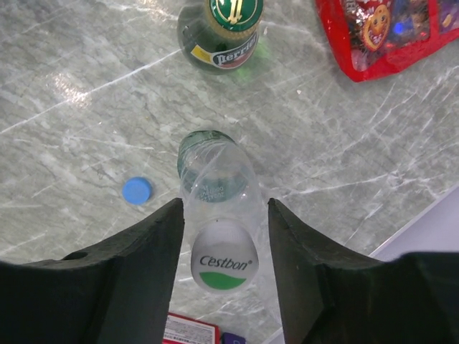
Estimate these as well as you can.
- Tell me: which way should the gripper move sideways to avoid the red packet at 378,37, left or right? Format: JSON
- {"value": "left"}
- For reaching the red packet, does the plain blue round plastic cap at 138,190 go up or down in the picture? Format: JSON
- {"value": "up"}
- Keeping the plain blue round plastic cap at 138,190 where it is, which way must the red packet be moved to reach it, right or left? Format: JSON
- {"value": "left"}
